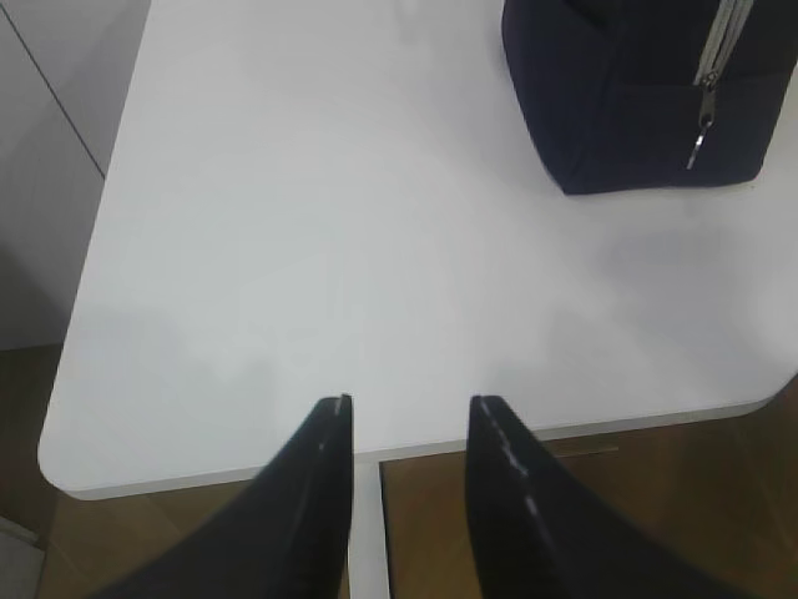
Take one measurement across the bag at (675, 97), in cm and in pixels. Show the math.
Real span ≈ 18.1 cm
Opposite edges: (518, 97), (783, 97)
Span in pixels = 783 − 518 = 265 px
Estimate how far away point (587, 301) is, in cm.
38.2
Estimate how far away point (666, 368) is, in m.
0.352
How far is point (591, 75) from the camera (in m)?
0.364
